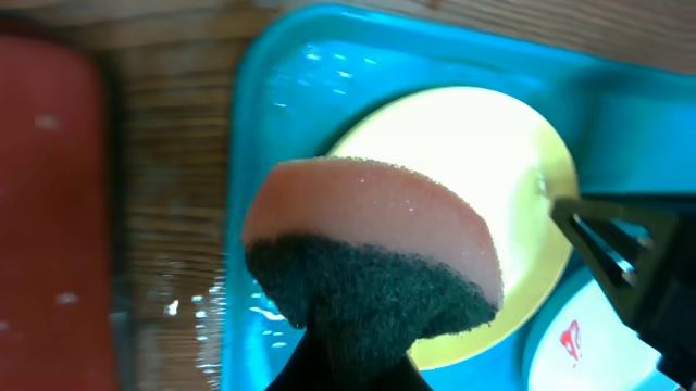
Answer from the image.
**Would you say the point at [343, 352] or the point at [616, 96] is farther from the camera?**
The point at [616, 96]

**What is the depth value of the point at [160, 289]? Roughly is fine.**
Approximately 21cm

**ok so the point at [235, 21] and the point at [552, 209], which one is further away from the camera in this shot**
The point at [552, 209]

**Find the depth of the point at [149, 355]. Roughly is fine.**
Approximately 22cm

